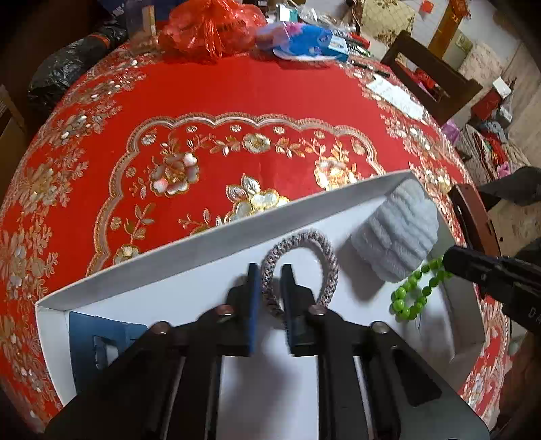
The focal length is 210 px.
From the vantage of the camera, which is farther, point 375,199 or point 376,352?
point 375,199

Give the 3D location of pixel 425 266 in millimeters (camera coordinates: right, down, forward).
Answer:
(142, 40, 144)

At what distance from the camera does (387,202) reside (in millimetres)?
123

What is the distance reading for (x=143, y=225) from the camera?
0.139m

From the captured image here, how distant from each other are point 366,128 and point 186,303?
27.8cm

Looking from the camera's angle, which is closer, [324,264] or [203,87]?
[324,264]

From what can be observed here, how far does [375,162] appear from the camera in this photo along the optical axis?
0.205 meters

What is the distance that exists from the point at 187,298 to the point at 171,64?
0.381m

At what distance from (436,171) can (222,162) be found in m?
0.299

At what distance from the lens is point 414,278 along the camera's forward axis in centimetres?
13.1

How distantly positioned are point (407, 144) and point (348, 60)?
0.326m

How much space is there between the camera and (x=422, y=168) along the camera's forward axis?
0.731 feet

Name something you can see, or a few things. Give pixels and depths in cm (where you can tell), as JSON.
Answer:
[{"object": "white tray", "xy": [203, 240], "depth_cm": 11.1}, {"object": "braided bracelet", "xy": [301, 264]}, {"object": "pale blue fluffy band", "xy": [396, 230]}]

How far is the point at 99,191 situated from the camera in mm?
145

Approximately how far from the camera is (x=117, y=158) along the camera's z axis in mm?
162

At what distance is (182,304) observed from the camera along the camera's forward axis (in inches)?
4.64

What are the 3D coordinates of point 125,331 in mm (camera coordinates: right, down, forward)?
(-76, 58, 81)

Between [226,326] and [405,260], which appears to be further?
[405,260]
